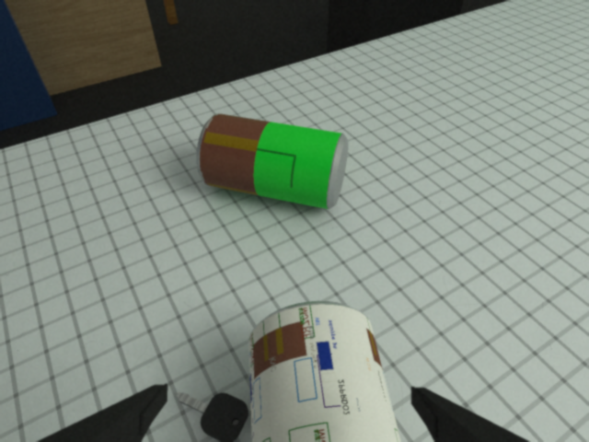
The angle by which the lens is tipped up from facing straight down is 43 deg.
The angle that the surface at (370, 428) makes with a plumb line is 60 deg.
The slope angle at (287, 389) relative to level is 28 deg.
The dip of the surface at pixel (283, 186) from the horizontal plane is 87 deg.
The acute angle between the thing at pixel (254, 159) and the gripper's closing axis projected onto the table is 16 deg.
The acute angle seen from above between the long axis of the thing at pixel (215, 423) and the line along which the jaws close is 23 deg.
